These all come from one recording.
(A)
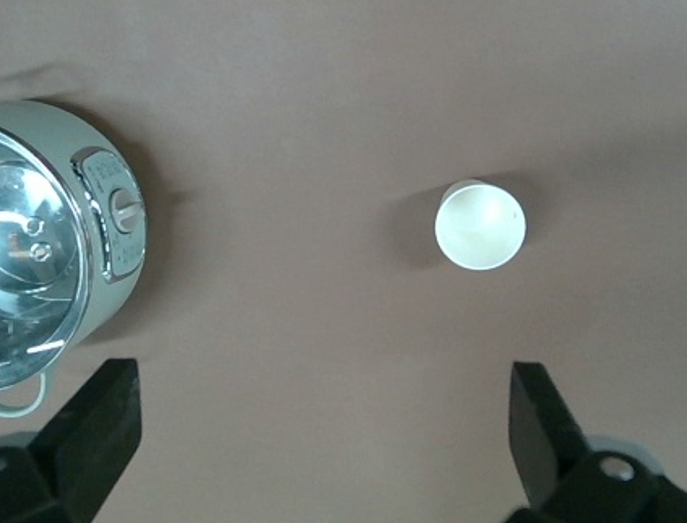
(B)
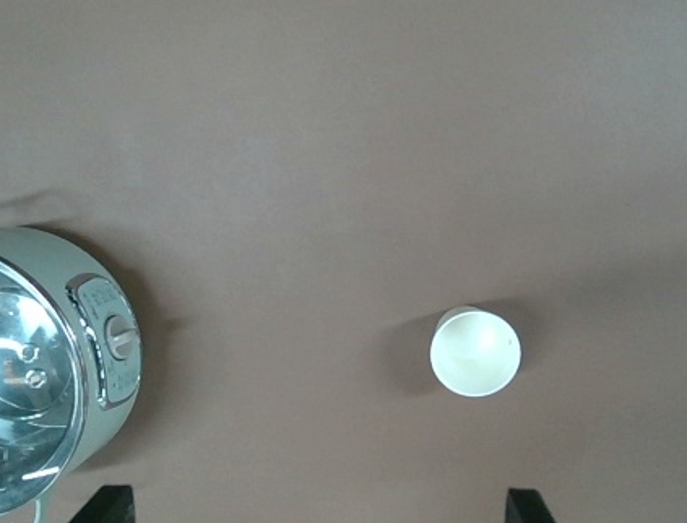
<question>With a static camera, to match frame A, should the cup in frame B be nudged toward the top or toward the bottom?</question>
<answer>Toward the top</answer>
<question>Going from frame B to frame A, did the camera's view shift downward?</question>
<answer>Yes</answer>
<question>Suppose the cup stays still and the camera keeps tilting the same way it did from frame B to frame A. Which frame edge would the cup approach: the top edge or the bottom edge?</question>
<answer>The top edge</answer>
